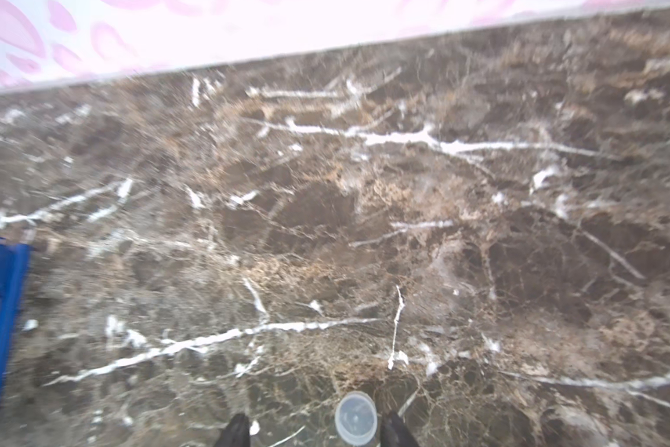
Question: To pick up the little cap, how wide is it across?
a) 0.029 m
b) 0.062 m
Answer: a)

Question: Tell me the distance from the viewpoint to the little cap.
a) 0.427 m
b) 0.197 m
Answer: b)

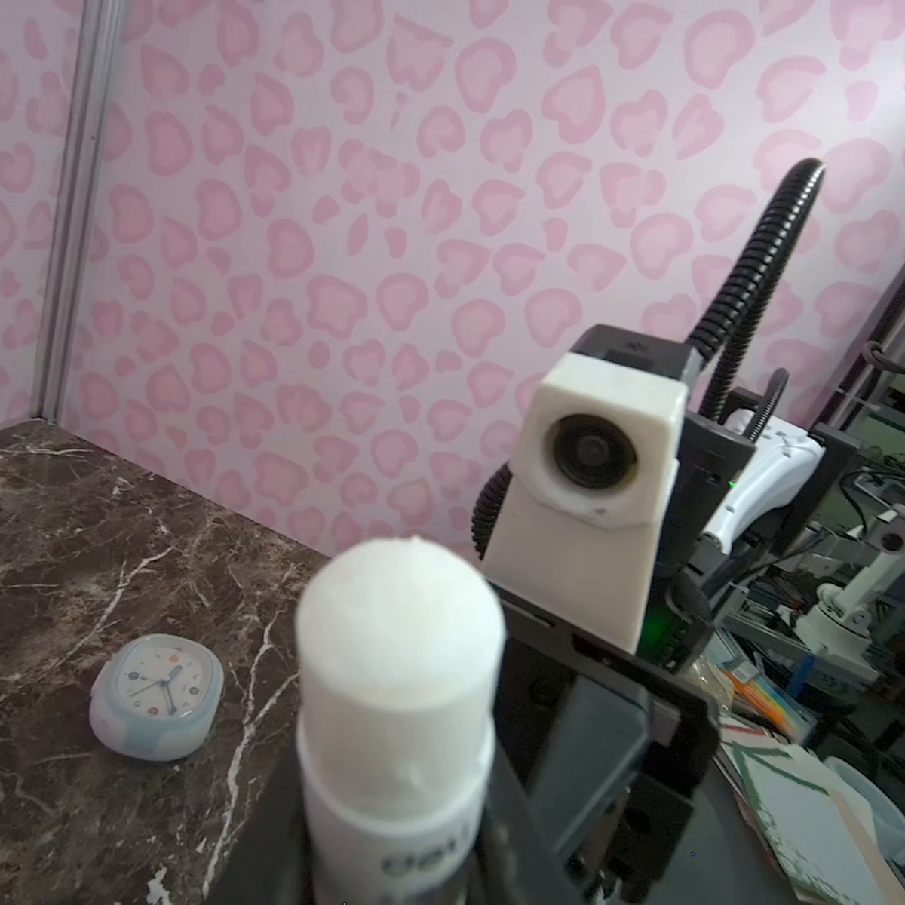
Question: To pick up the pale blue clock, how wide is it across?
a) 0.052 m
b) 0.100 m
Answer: b)

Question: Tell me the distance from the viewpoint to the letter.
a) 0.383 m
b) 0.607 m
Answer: b)

